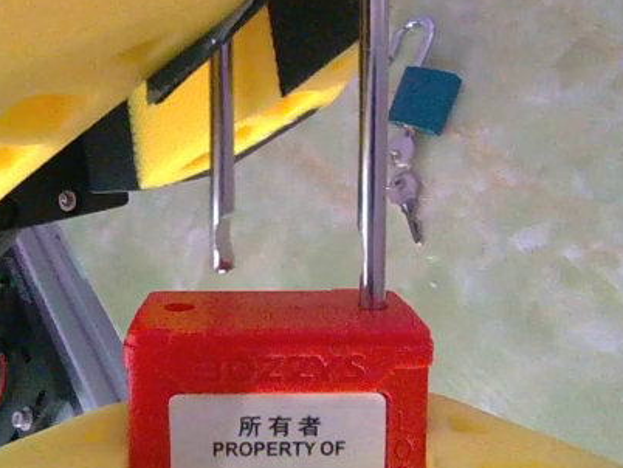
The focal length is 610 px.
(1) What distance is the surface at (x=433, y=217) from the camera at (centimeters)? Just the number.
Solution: 24.1
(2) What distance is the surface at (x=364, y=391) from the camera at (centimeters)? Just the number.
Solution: 7.6
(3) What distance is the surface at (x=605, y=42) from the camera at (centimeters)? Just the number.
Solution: 21.5
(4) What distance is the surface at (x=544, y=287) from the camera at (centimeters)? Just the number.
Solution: 21.3
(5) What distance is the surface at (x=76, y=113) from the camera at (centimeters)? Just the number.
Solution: 6.6
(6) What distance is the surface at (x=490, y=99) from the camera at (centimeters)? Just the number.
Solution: 23.6
